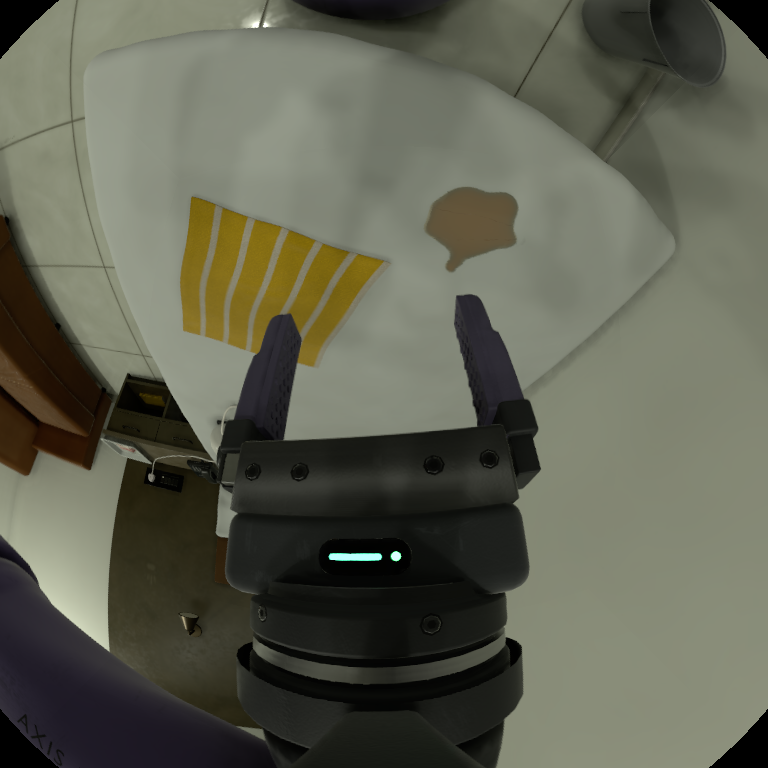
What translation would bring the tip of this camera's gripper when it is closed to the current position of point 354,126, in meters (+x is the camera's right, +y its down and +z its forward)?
(-0.028, -0.253, 0.120)

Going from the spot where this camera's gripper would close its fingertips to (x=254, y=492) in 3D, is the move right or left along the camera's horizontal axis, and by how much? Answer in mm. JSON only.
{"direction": "left", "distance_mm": 27}

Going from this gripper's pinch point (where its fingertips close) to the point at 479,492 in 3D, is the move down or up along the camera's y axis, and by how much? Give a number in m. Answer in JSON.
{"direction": "down", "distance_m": 0.052}

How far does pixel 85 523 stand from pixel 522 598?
2.386 meters

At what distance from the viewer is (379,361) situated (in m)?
0.625

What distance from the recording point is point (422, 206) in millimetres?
338

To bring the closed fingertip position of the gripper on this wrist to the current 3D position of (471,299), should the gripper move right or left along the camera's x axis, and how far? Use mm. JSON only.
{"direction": "right", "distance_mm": 39}

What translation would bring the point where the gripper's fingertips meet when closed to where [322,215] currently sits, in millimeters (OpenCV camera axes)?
(-75, -190, 219)

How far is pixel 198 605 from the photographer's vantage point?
1177 millimetres

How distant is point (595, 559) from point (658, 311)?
51.8cm

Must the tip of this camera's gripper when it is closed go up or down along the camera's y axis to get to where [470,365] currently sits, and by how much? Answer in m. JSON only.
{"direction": "down", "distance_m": 0.022}

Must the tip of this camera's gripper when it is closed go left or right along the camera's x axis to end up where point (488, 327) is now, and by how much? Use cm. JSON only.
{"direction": "right", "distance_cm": 4.2}

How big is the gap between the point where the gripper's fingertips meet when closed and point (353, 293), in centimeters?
35.9

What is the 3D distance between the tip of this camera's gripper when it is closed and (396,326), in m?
0.416

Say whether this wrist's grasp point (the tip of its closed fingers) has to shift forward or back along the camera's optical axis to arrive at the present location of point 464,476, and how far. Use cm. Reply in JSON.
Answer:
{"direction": "back", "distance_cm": 6.4}

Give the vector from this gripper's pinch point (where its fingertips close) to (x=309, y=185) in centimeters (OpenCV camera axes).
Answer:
(-8.7, -21.3, 18.0)

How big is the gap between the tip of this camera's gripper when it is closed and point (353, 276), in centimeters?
33.8

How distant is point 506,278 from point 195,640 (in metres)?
2.162

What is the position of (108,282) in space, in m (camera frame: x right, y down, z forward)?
(-1.136, -0.418, 0.833)

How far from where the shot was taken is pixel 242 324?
1.684 feet
